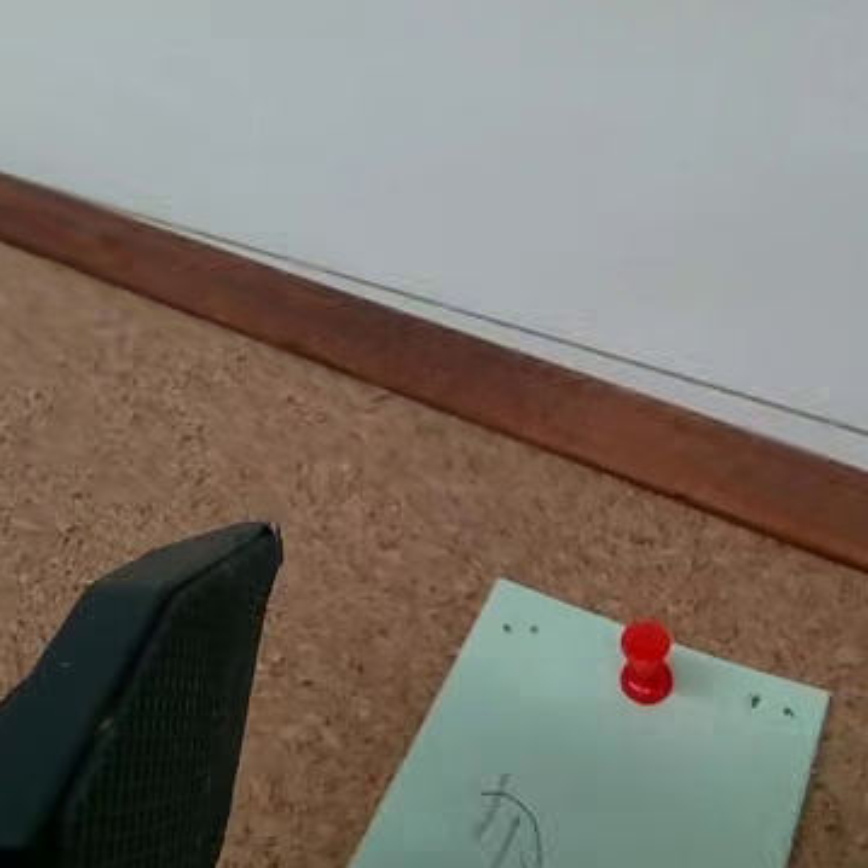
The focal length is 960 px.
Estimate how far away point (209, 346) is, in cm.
18.4
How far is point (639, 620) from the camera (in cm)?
14.2
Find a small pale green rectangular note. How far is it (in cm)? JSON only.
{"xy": [579, 852], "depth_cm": 12.1}
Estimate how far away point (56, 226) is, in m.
0.208
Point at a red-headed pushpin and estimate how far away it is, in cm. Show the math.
Pixel: (644, 663)
Opposite edges: (647, 622), (647, 702)
Span in pixels = 702 - 622 = 80 px
True span ~ 1.1 cm
Distance = focal length * true span / span in pixels = 960 * 1.1 / 80 = 13.2 cm
